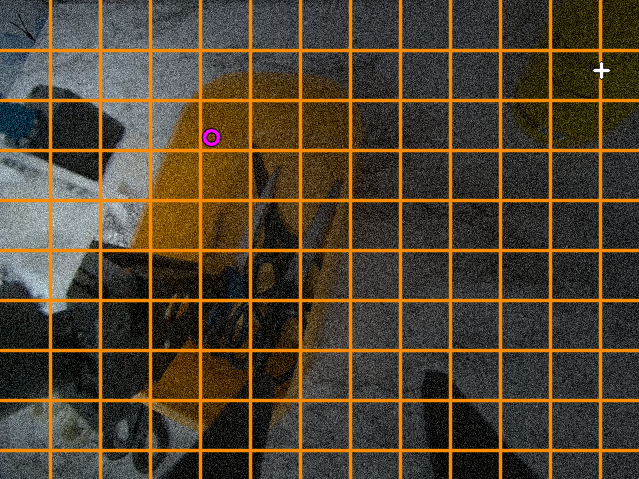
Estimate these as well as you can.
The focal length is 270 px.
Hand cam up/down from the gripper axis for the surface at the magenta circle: Up.
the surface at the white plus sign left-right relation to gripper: Right.
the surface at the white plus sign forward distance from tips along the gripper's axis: 98 mm.
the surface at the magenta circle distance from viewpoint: 247 mm.
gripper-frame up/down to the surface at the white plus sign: Up 98 mm.
